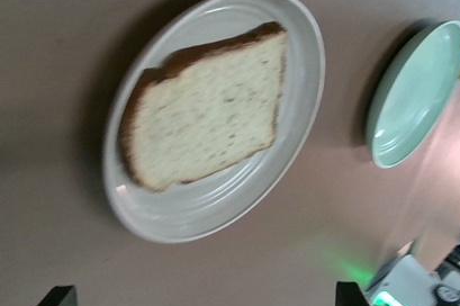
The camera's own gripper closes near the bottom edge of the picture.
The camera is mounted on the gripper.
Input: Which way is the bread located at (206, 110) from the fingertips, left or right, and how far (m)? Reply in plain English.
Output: Seen from the wrist camera, the bread located at (206, 110) is offset from the fingertips by 0.011 meters left.
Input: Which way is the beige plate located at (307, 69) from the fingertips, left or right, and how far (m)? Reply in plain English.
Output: Seen from the wrist camera, the beige plate located at (307, 69) is offset from the fingertips by 0.068 meters right.
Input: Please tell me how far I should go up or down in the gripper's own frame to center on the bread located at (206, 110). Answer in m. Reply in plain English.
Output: For the arm to point straight at the bread located at (206, 110), its up/down shift in the gripper frame is 0.062 meters up.
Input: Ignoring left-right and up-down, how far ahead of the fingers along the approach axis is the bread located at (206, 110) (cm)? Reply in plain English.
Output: Measured along the approach axis, the fingertips are short of the bread located at (206, 110) by 14.4 centimeters.
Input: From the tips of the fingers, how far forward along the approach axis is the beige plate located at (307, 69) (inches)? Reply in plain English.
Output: Looking down the gripper's axis, the fingertips are behind the beige plate located at (307, 69) by 8.0 inches.
